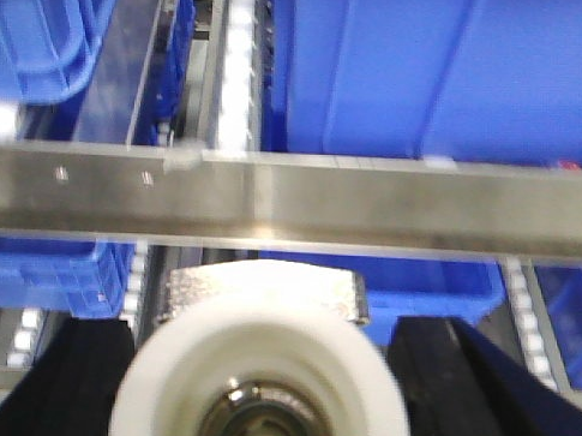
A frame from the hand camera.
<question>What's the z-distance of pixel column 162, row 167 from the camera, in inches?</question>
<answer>The camera is 15 in from pixel column 162, row 167.</answer>
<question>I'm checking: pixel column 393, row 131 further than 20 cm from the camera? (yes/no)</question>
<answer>Yes</answer>
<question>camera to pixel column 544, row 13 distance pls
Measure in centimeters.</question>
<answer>Somewhere near 34 cm.</answer>
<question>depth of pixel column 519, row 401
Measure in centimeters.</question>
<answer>Depth: 8 cm.</answer>
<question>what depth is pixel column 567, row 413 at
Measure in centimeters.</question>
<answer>Roughly 8 cm.</answer>
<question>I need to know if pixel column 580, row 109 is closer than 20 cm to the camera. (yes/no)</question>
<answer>No</answer>
